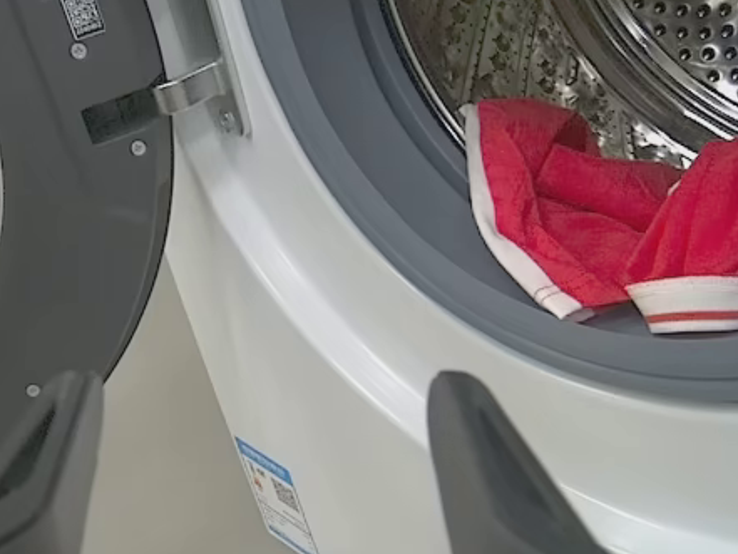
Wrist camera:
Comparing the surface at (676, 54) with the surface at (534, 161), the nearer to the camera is the surface at (534, 161).
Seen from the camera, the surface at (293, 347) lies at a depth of 18.7 inches.
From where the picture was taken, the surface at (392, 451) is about 18.0 inches away.
